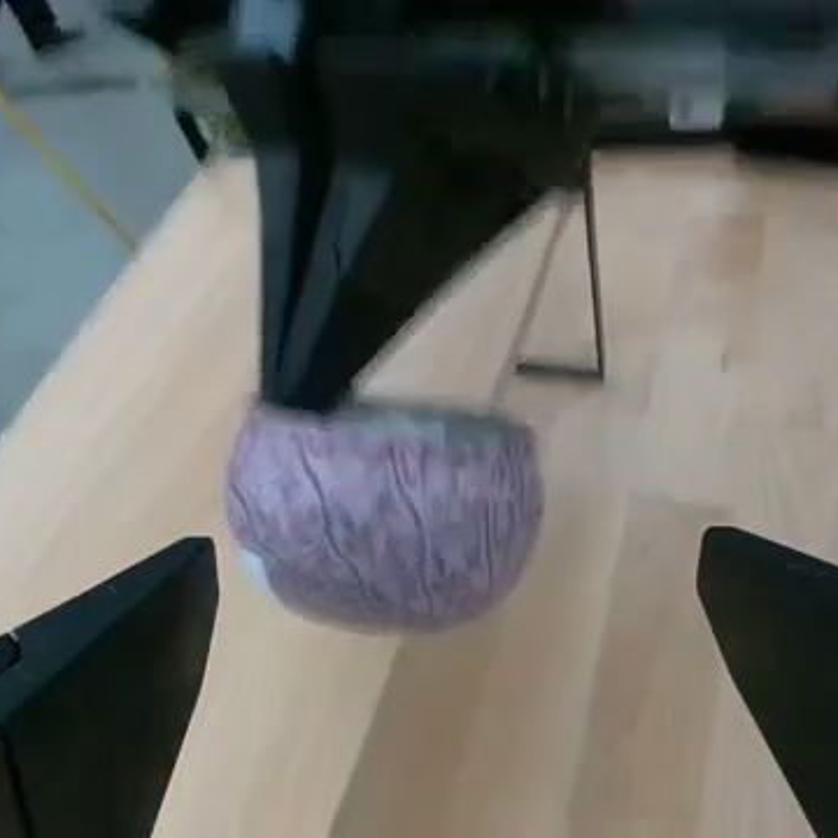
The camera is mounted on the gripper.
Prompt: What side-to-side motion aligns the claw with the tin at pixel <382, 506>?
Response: Left by 0.01 m

